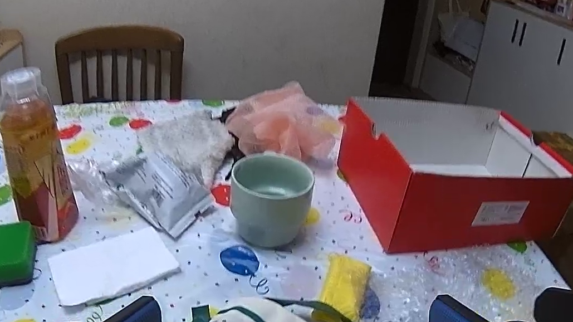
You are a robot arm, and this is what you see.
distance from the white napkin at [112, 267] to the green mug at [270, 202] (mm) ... 174
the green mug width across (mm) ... 82
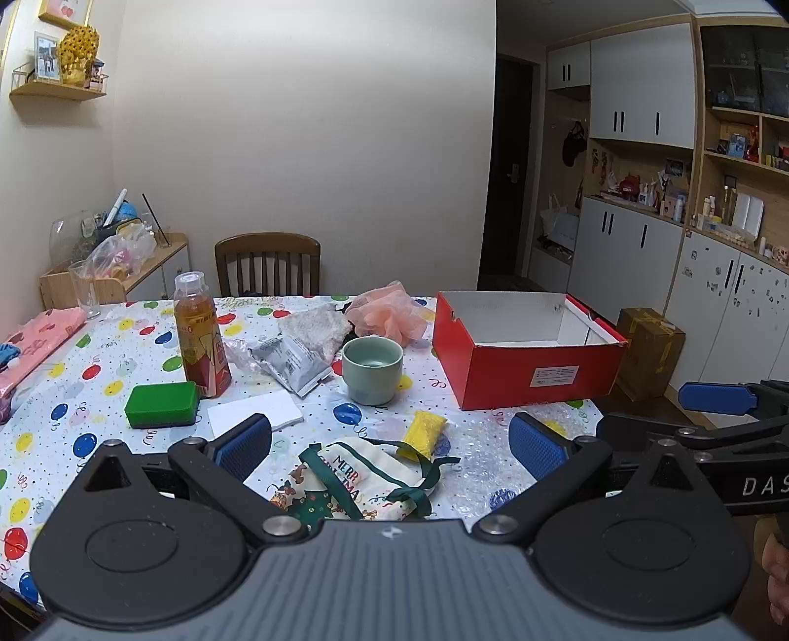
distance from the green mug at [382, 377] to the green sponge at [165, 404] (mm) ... 312
